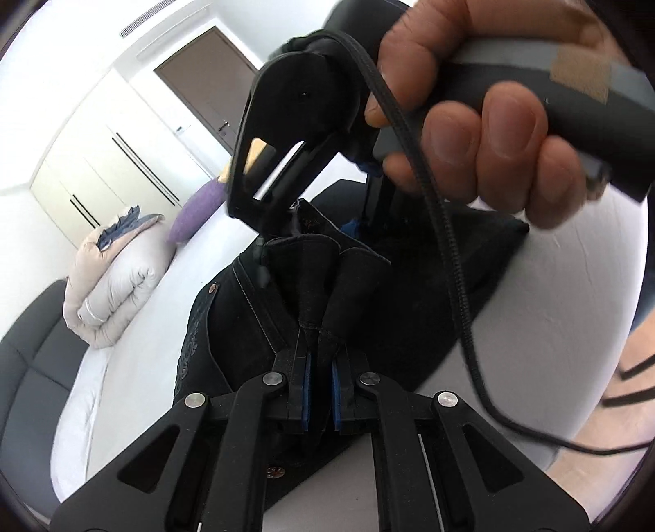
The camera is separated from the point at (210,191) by 1012 millimeters.
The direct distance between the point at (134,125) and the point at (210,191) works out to 1911 millimeters.
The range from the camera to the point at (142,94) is 1815 millimeters.
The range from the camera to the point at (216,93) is 2304 millimeters.
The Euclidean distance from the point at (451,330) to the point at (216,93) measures 3282 millimeters.
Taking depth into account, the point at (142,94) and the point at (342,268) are 3283 millimeters apart.
